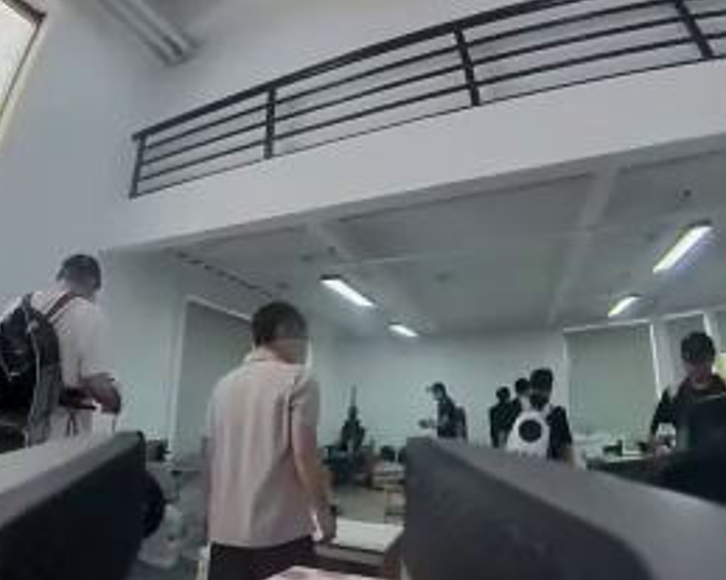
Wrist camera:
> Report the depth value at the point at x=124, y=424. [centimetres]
The depth is 342.0 cm.
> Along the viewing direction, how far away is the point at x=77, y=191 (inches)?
About 119.0 in.
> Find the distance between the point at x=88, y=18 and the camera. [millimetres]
The camera is 3090 mm from the point at x=88, y=18.
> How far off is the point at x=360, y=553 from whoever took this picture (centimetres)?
Looks like 202.1 cm.
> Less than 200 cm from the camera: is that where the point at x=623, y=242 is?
Nope.
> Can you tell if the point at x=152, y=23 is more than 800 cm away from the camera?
Nope.
